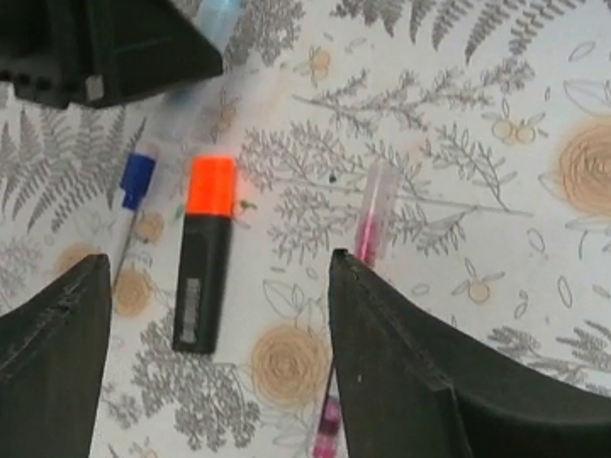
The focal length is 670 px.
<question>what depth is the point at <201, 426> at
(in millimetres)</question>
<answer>343 mm</answer>
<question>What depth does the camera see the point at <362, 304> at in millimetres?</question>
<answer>115 mm</answer>
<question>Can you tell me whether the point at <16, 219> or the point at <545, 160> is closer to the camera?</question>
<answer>The point at <545, 160></answer>
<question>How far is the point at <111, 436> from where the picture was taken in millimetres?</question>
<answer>361 mm</answer>
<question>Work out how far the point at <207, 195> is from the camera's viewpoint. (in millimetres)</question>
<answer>354 mm</answer>
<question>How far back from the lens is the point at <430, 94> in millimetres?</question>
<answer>338 mm</answer>
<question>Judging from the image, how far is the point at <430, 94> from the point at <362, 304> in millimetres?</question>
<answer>242 mm</answer>
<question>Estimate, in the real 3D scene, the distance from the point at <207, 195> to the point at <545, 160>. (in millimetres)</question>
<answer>166 mm</answer>
